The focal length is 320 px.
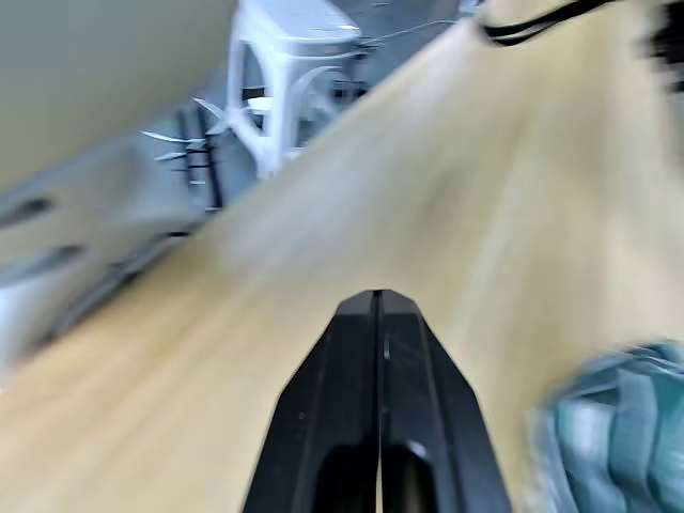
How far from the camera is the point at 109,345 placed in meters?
0.14

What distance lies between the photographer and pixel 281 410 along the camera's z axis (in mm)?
62

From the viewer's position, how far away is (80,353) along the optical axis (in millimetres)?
132

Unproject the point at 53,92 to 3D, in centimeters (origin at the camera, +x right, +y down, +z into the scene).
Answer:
(-7.4, -4.6, 8.1)

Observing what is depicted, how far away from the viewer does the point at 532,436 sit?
16.1 centimetres

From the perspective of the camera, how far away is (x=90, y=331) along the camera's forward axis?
13.6 centimetres

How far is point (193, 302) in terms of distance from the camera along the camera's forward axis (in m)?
0.15

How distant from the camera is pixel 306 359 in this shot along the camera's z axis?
0.07 m

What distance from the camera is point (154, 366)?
0.14 metres

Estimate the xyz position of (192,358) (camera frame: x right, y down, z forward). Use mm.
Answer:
(-68, 37, 142)

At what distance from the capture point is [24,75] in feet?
0.24
